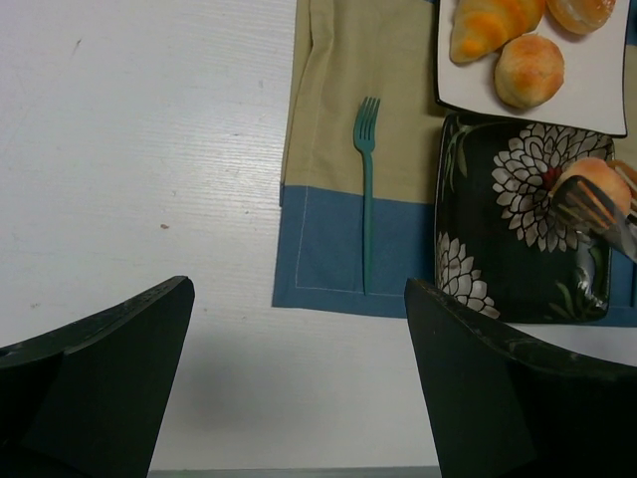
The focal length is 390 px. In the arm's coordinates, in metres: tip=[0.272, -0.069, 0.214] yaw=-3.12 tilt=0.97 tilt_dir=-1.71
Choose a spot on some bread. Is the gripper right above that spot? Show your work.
Bread: at (608, 180)
Where the gripper would land: (255, 277)
Error right in the picture ≈ 0.273 m
Error up in the picture ≈ 0.077 m
Picture right, in the arm's axes = (cos(yaw), sin(yaw)) = (cos(-3.12), sin(-3.12)) = (-1.000, -0.022)
Picture up, in the arm's axes = (-sin(yaw), cos(yaw)) = (0.022, -1.000)
Move = error right · picture right + error up · picture up = 0.273 · (-1.000, -0.022) + 0.077 · (0.022, -1.000) = (-0.271, -0.083) m
Target = tip + move = (0.272, -0.069) + (-0.271, -0.083) = (0.001, -0.152) m
Distance to move = √((-0.271)² + (-0.083)²) = 0.283 m
Lined up (within 0.02 m)? 0.283 ≥ 0.02, so no
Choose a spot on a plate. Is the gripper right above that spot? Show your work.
Plate: at (498, 259)
Where the gripper would land: (255, 277)
Error right in the picture ≈ 0.233 m
Error up in the picture ≈ 0.016 m
Picture right, in the arm's axes = (cos(yaw), sin(yaw)) = (cos(-3.12), sin(-3.12)) = (-1.000, -0.022)
Picture up, in the arm's axes = (-sin(yaw), cos(yaw)) = (0.022, -1.000)
Move = error right · picture right + error up · picture up = 0.233 · (-1.000, -0.022) + 0.016 · (0.022, -1.000) = (-0.233, -0.021) m
Target = tip + move = (0.272, -0.069) + (-0.233, -0.021) = (0.039, -0.090) m
Distance to move = √((-0.233)² + (-0.021)²) = 0.234 m
Lined up (within 0.02 m)? 0.234 ≥ 0.02, so no
